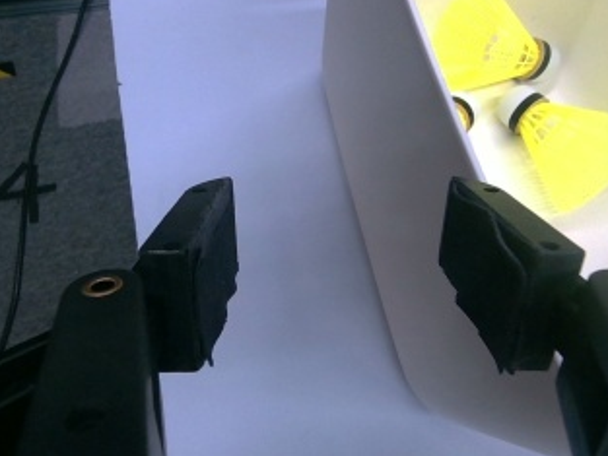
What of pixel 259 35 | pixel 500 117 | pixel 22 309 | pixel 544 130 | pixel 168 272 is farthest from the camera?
pixel 22 309

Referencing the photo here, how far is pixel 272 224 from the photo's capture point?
0.254m

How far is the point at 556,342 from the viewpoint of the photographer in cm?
7.7

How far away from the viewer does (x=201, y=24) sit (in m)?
0.304

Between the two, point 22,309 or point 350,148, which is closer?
point 350,148

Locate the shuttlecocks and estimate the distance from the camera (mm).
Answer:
(585, 140), 234 mm

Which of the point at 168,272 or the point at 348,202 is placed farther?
the point at 348,202

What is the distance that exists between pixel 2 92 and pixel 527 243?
4.170 ft

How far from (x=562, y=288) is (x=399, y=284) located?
0.119 meters

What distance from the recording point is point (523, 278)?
7.6cm

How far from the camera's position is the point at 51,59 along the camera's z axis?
107.0 centimetres

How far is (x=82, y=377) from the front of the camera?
5.6 centimetres

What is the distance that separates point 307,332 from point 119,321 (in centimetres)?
17.5

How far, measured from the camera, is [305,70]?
0.295m

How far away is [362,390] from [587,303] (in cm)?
17.1

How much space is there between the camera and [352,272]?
246mm

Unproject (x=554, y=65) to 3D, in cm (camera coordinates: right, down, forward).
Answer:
(16.7, -10.9, 27.6)

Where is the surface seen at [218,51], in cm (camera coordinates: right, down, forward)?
(-6.0, -12.4, 29.6)
